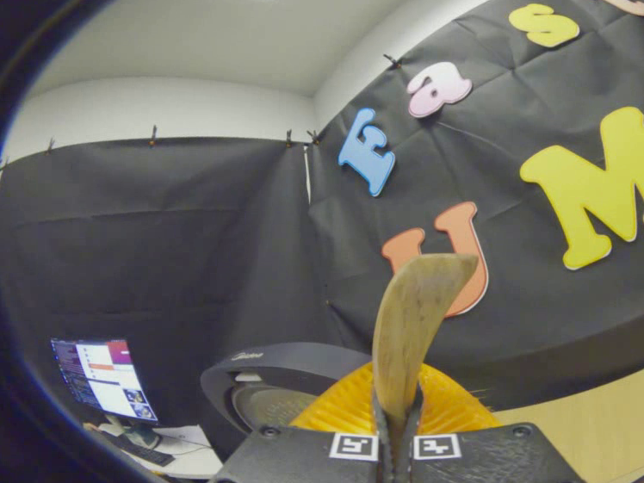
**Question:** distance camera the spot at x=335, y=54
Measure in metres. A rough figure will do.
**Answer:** 1.82 meters

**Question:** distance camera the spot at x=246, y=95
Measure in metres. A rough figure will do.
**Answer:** 1.92 meters

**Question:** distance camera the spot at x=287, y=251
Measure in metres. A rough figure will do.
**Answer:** 1.12 meters

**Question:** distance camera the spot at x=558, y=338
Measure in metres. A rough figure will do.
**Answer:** 0.44 meters

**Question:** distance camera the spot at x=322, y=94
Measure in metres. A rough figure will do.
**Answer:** 1.90 meters

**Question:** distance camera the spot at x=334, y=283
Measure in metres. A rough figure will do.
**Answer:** 1.09 meters

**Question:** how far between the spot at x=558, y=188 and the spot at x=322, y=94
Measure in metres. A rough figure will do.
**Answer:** 1.91 meters

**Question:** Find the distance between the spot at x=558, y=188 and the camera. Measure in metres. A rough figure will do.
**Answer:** 0.46 meters

